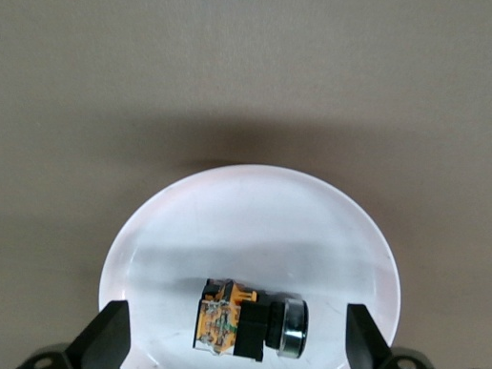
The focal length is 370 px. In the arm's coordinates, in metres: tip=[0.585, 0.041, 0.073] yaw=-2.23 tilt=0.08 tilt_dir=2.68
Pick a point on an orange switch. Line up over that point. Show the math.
Orange switch: at (244, 320)
Going straight down, the gripper lands at: (245, 249)
Offset right in the image ≈ -0.001 m
Offset up in the image ≈ -0.033 m
Image right, in the arm's axes = (cos(yaw), sin(yaw)) = (cos(-2.23), sin(-2.23)) = (-0.612, -0.790)
Image up, in the arm's axes = (-sin(yaw), cos(yaw)) = (0.790, -0.612)
Move = offset right × image right + offset up × image up = -0.001 × (-0.612, -0.790) + (-0.033) × (0.790, -0.612) = (-0.025, 0.021) m
New position = tip + move = (0.585, 0.041) + (-0.025, 0.021) = (0.560, 0.062) m
Length of the move = √((-0.025)² + 0.021²) = 0.033 m
Lined up before moving (within 0.02 m)? 0.033 ≥ 0.02, so no
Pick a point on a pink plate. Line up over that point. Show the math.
Pink plate: at (244, 223)
Going straight down, the gripper lands at: (245, 249)
Offset right in the image ≈ 0.000 m
Offset up in the image ≈ 0.018 m
Image right, in the arm's axes = (cos(yaw), sin(yaw)) = (cos(-2.23), sin(-2.23)) = (-0.612, -0.790)
Image up, in the arm's axes = (-sin(yaw), cos(yaw)) = (0.790, -0.612)
Move = offset right × image right + offset up × image up = 0.000 × (-0.612, -0.790) + 0.018 × (0.790, -0.612) = (0.014, -0.011) m
New position = tip + move = (0.585, 0.041) + (0.014, -0.011) = (0.599, 0.030) m
Length of the move = √(0.014² + (-0.011)²) = 0.018 m
Lined up before moving (within 0.02 m)? 0.018 < 0.02, so yes
